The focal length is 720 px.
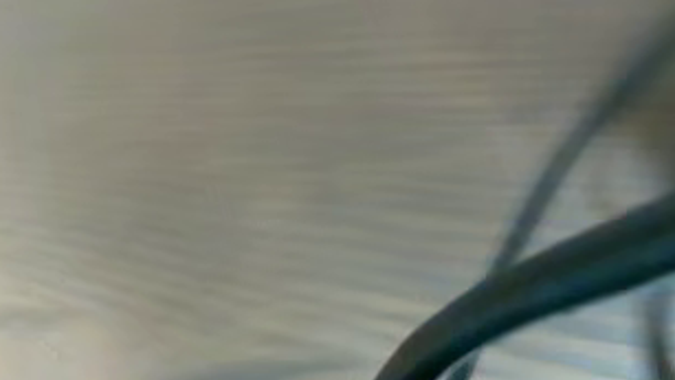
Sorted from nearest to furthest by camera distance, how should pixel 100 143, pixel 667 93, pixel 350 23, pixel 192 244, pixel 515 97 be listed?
pixel 667 93
pixel 515 97
pixel 350 23
pixel 192 244
pixel 100 143

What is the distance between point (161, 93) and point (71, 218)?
2.88 inches

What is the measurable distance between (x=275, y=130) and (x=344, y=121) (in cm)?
2.9

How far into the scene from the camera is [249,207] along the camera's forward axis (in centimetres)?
27.2

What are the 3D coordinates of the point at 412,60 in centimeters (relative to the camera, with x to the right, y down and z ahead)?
(2.5, -4.4, 24.3)

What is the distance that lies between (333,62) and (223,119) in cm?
5.3

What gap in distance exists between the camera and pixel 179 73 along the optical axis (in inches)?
11.64

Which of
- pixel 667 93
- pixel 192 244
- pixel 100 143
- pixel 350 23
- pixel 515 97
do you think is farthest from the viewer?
pixel 100 143

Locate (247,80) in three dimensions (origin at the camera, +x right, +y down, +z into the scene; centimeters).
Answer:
(-3.5, -4.2, 27.7)

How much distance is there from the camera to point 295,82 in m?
0.266

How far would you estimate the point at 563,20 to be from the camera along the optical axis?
218 millimetres

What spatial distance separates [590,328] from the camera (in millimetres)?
207

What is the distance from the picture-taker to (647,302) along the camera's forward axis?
199 mm

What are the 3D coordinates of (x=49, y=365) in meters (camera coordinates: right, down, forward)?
(-0.129, 0.079, 0.321)

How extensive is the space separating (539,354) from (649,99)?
0.081 m

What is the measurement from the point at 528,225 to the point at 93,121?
200 mm

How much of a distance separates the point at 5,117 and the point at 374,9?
0.204 meters

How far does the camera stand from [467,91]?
0.232 metres

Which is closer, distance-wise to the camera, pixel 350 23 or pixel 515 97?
pixel 515 97

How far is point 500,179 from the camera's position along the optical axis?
0.224 meters

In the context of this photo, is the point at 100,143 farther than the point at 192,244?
Yes

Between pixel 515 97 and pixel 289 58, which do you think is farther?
pixel 289 58

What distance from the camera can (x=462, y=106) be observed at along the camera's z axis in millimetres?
232
